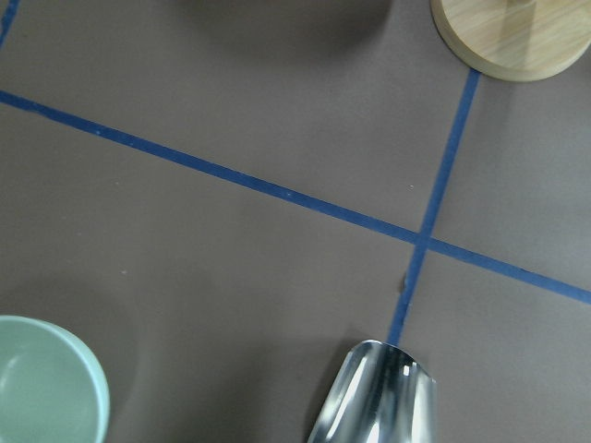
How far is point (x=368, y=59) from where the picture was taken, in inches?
Somewhere near 14.6in.

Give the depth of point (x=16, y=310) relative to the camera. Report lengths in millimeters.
I'd estimate 346mm.

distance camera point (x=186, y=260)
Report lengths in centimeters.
About 35.2cm.

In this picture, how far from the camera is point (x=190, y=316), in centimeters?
Roughly 34.7cm from the viewpoint.

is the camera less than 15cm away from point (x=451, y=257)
No.

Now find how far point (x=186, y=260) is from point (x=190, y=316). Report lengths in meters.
roughly 0.045m

